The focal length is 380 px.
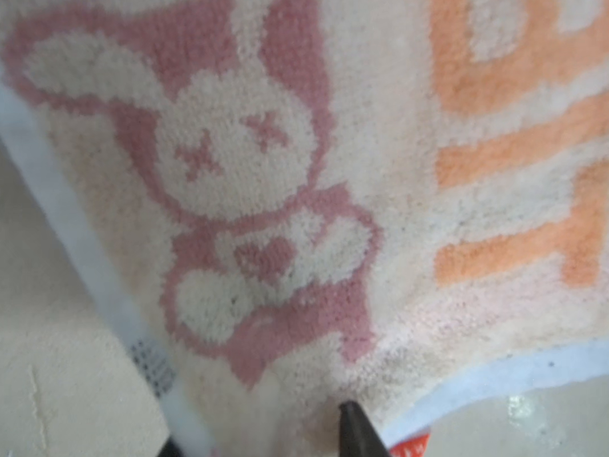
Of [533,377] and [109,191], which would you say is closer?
[109,191]

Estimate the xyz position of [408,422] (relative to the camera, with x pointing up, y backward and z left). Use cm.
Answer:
(-5.3, -11.8, -3.0)

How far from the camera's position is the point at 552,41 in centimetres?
7.9

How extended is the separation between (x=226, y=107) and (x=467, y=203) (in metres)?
0.060

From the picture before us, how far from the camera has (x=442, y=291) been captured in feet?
0.343

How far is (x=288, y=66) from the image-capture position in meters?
0.075

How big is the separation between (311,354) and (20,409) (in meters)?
0.096

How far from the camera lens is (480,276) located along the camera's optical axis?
0.105 m

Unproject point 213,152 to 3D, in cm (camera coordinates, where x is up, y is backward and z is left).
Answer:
(1.5, -8.0, 2.0)

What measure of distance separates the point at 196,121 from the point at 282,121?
1.8 cm

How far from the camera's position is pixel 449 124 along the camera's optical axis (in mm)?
84

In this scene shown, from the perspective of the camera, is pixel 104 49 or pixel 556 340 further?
pixel 556 340

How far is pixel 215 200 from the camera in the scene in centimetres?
8.4

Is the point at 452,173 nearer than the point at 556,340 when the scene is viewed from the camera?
Yes

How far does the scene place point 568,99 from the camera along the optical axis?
8.5 centimetres

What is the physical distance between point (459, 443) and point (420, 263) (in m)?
0.090

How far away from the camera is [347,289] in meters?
0.097

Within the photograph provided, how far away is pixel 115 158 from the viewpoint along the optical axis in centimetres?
7.9

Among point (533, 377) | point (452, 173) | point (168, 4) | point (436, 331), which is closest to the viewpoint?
point (168, 4)

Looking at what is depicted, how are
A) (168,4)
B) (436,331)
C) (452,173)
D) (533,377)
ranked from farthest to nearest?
(533,377)
(436,331)
(452,173)
(168,4)

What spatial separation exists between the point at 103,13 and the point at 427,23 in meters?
0.062

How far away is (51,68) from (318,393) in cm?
9.0

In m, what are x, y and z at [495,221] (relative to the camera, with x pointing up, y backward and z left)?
(0.002, -0.097, -0.046)
